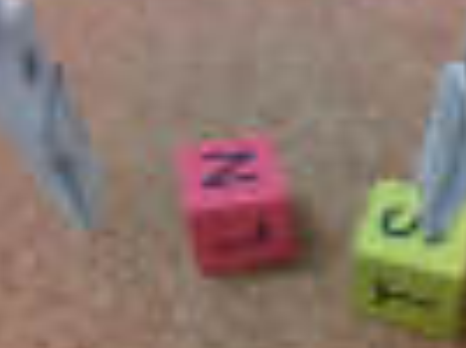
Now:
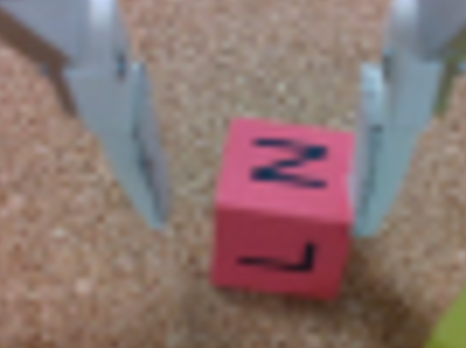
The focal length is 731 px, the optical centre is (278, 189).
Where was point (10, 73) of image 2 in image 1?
out of view
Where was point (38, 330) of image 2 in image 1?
[80, 340]
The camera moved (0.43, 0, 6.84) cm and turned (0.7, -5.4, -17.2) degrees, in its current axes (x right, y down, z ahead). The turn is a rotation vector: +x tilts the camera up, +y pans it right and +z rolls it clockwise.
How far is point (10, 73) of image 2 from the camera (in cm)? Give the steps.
Match in image 1: out of view, so can't triangulate
Depth ≈ 25.4 cm
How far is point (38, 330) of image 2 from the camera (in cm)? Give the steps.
Match in image 1: (80, 340)
Lens distortion: small
With the camera's turn undone = (80, 340) rotated by (-0.7, 5.4, 17.2) degrees = (115, 292)
Shift in x = 115 − 38 = 77 px
Pixels from centre = 115 − 278 = -163 px
Depth = (focal length × move right − pixels from centre × move ahead) ÷ shift = (731 × 0.43 − (-163) × 6.84) ÷ 77 = (314.33 − (-1114.92)) ÷ 77 = 1429.25 ÷ 77 = 18.6 cm
